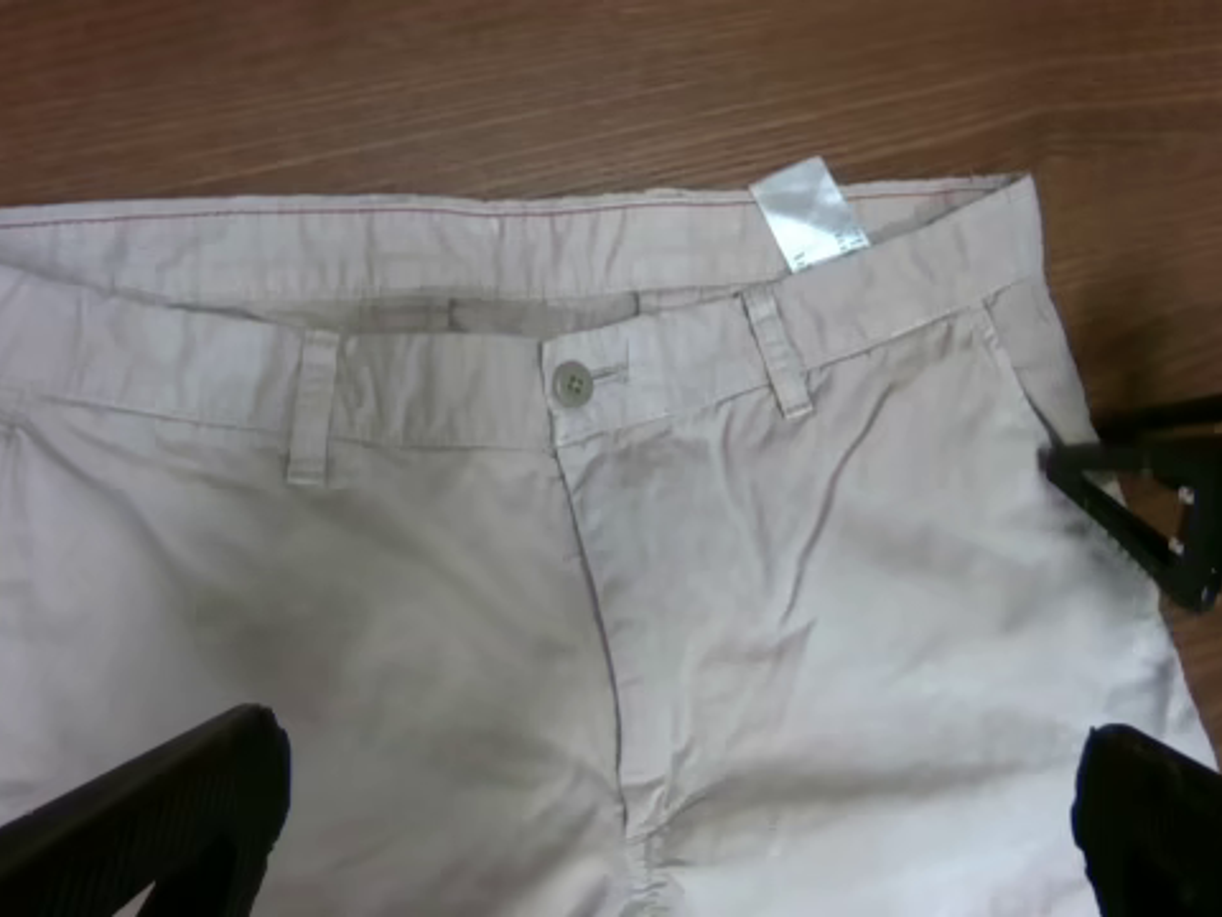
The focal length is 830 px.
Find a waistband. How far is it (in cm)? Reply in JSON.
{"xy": [156, 306], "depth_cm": 29.1}
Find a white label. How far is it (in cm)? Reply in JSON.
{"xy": [818, 230], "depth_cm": 34.8}
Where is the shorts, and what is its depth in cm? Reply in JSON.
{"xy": [540, 492], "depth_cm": 32.2}
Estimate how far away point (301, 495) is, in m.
0.302
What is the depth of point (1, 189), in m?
0.280
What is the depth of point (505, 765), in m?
0.319
